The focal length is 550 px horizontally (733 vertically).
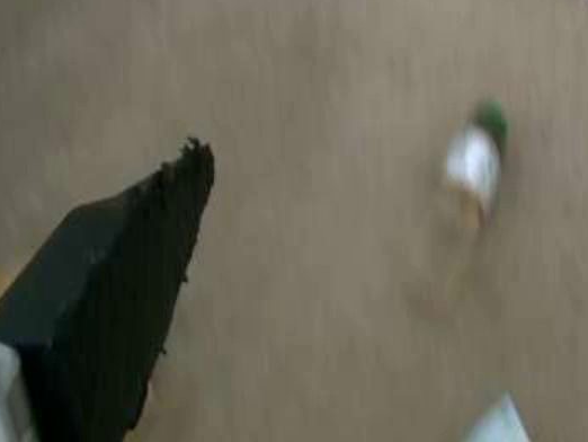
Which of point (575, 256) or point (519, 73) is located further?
point (519, 73)

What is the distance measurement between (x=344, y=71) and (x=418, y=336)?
0.833 feet

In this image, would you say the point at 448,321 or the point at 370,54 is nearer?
the point at 448,321

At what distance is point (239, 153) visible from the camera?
23.42 inches

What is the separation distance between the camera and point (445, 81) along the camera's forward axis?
59.5 centimetres

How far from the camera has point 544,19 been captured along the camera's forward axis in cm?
61.3

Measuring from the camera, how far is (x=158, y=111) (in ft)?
2.080

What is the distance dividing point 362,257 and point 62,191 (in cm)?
31.1

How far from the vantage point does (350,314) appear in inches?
19.81

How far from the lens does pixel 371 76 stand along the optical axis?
0.613m

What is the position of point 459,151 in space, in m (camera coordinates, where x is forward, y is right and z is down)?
(0.495, 0.155, -0.049)

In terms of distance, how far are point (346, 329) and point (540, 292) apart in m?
0.180

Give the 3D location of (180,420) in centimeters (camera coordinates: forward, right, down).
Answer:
(49.0, -9.0, 12.2)

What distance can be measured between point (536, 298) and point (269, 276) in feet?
0.815

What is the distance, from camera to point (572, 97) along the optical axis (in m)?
0.560

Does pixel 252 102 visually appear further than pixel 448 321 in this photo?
Yes

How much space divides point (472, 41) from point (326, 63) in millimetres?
174

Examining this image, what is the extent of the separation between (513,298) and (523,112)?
0.562ft

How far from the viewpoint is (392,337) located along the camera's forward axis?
0.487 meters

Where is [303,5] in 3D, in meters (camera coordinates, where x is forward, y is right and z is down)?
(0.674, 0.013, -0.201)

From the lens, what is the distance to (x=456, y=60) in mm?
605
